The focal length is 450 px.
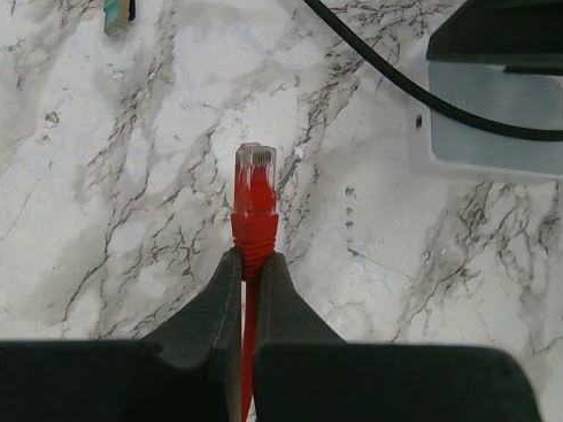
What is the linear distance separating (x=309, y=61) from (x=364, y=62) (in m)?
0.037

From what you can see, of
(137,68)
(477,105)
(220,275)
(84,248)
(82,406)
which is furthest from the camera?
(477,105)

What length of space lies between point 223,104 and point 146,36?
5.8 centimetres

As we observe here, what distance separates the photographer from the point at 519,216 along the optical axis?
0.292m

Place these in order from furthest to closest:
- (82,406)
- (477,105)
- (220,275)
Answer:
(477,105)
(220,275)
(82,406)

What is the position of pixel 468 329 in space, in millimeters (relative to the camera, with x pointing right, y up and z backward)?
(111, -71, -269)

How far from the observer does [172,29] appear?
0.256 m

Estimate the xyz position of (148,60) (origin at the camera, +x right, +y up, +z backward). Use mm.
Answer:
(-74, 84, -249)

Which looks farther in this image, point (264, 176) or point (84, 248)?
point (84, 248)

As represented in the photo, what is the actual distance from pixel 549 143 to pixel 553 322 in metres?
0.113

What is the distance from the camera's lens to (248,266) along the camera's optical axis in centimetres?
13.9

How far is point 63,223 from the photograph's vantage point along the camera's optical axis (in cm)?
22.4

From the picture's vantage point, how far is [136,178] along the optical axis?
0.237 m

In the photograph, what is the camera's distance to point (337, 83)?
27.6 cm

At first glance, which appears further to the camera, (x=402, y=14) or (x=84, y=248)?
(x=402, y=14)

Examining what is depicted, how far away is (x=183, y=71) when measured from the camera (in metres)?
0.253

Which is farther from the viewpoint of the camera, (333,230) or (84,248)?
(333,230)

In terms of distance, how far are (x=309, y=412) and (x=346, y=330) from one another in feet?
0.746

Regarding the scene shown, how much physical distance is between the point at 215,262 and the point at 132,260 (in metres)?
0.042

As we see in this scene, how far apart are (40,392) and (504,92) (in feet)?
0.997

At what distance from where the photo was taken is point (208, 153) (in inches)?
9.79

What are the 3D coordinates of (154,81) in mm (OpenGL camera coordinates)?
(-71, 72, -248)

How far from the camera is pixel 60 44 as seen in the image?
0.784 ft
